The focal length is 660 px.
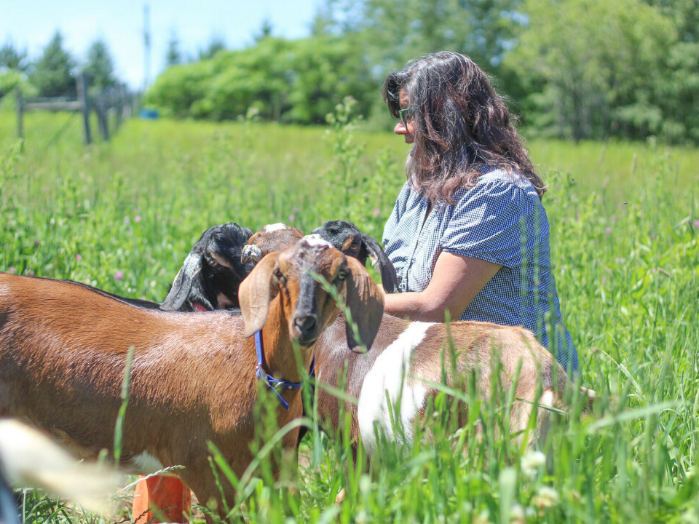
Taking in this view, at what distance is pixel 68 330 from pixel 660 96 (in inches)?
1082

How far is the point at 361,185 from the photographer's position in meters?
4.29

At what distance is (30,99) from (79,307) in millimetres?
14296

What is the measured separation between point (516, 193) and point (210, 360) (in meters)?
1.34

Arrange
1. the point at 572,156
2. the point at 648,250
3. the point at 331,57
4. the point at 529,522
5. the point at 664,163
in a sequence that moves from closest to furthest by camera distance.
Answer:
1. the point at 529,522
2. the point at 648,250
3. the point at 664,163
4. the point at 572,156
5. the point at 331,57

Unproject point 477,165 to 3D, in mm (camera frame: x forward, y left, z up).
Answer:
(2715, -521, 394)

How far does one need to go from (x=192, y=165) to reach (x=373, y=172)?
2.43 meters

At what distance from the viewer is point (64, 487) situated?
112 cm

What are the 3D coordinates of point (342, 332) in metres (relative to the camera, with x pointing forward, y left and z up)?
(2.41, 0.03, -0.26)

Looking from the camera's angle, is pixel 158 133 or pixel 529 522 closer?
pixel 529 522

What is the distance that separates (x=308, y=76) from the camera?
130 feet

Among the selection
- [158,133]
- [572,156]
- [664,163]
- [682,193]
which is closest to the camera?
[664,163]

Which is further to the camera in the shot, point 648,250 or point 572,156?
point 572,156

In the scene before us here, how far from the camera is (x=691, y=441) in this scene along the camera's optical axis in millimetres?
2042

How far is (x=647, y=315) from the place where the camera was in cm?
334

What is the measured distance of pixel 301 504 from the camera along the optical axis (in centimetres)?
160

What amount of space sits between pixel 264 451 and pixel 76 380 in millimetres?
1305

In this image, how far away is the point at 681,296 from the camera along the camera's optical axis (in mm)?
3317

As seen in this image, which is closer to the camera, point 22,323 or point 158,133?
point 22,323

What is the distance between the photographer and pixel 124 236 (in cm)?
432

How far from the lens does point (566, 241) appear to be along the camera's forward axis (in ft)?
12.6

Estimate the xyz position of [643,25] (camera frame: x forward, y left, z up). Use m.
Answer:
(23.50, -10.32, 8.33)

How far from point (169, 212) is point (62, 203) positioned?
42.2 inches
